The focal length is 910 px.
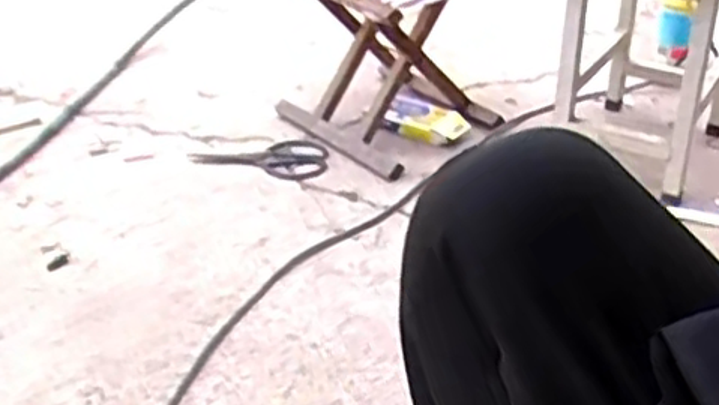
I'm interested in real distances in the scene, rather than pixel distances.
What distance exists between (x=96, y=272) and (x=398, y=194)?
0.424 metres

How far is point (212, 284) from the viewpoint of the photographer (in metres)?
1.166

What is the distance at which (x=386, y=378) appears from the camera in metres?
1.008

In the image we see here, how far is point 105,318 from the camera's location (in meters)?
1.109

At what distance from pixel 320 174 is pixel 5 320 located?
479mm

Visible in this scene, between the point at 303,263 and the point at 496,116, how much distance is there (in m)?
0.511

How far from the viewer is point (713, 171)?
141.8 centimetres

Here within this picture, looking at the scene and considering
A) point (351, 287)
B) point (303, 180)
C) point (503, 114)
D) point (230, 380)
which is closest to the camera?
point (230, 380)

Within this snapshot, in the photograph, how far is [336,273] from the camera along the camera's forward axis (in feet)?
3.870

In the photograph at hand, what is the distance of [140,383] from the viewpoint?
1027 millimetres

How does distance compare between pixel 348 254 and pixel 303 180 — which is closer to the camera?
pixel 348 254

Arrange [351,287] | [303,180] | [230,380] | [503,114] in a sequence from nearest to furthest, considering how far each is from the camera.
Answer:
[230,380], [351,287], [303,180], [503,114]

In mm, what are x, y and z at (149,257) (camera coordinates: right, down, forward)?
(-273, 71, 1210)

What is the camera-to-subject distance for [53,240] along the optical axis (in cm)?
125.6

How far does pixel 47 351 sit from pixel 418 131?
663 mm

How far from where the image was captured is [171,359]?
3.468 ft

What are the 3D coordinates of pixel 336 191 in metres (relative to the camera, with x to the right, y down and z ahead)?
(-0.033, -0.017, 1.343)

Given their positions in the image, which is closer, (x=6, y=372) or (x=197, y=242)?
(x=6, y=372)

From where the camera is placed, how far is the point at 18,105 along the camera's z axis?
162.1 centimetres

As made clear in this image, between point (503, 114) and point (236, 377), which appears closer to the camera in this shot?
point (236, 377)

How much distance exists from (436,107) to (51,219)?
60.9 cm

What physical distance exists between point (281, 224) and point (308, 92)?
60.1 cm

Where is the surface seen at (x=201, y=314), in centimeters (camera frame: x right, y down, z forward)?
(-19.0, 13.5, 111.9)
